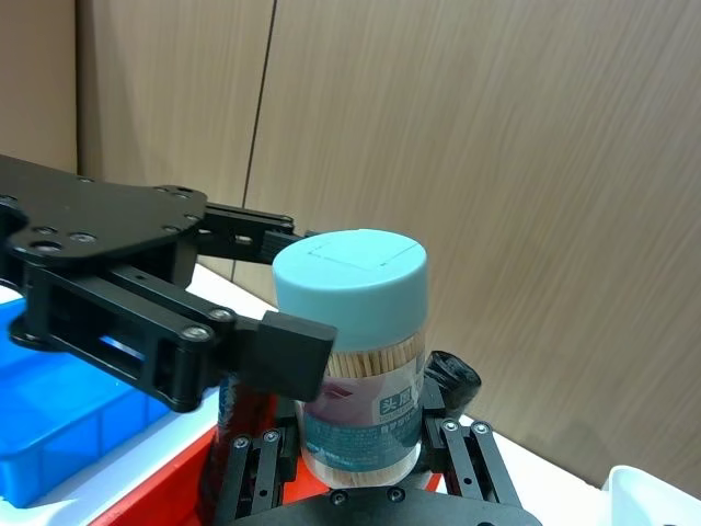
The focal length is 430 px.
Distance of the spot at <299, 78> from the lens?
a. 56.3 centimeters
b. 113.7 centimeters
a.
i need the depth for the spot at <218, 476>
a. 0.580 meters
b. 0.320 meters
b.
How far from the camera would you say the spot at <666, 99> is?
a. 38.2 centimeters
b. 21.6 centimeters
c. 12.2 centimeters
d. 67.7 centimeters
a.
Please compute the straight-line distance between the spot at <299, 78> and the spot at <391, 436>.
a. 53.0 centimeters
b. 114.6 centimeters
a.
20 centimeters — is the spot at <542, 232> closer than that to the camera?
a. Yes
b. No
b.
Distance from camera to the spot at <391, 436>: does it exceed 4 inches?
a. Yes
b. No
a.
